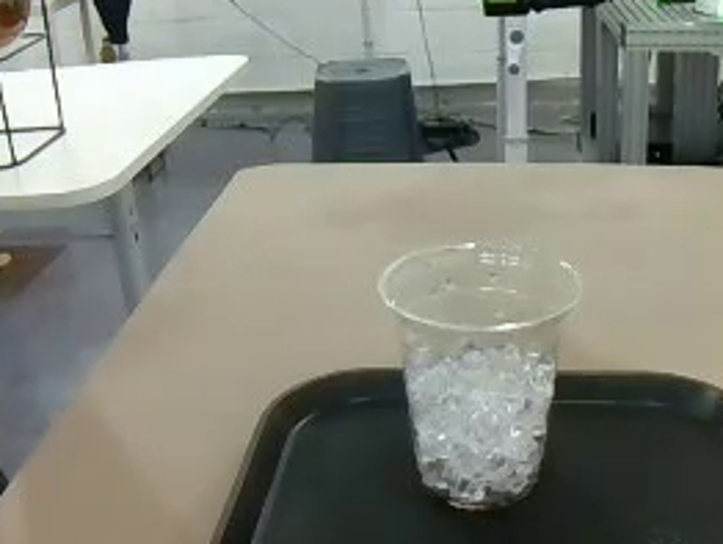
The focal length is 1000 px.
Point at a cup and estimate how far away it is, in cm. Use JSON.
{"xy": [495, 329], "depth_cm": 40.9}
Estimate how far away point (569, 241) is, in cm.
74.6
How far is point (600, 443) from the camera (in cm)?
51.1
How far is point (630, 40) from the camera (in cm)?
223.4
